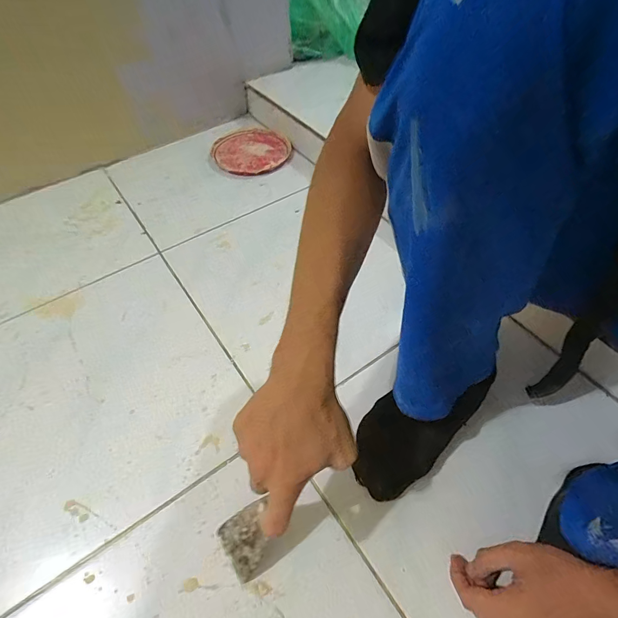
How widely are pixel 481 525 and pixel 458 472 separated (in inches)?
2.31

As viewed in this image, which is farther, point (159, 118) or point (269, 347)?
point (159, 118)

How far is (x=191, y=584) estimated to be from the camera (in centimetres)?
39.3

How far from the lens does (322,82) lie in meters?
1.065

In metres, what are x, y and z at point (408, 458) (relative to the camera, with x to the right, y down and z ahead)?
(0.117, 0.176, 0.435)

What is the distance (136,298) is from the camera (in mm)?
630

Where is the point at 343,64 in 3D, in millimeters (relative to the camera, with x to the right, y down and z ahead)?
(98, -702, 1062)

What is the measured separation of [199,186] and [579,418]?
0.788 meters

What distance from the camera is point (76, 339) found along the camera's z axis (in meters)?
0.580

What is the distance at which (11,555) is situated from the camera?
1.363 ft

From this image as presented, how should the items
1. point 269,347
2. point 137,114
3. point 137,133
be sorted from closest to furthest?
point 269,347 → point 137,114 → point 137,133

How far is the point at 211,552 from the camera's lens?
0.410m

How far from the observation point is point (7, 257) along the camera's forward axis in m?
0.696

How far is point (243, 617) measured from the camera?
377mm

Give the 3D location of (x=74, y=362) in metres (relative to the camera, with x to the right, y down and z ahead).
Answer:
(-0.352, 0.080, 0.556)

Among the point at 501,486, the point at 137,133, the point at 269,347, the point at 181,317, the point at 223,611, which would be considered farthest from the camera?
the point at 137,133

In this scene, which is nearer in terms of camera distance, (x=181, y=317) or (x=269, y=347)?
(x=269, y=347)

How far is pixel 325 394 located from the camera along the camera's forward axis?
0.291 m

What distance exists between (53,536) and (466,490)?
48.8cm

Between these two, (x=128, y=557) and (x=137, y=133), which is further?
(x=137, y=133)

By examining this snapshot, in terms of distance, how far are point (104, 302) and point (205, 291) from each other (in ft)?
0.540

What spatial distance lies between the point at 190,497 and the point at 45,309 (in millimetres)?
413

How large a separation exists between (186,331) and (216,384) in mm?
120
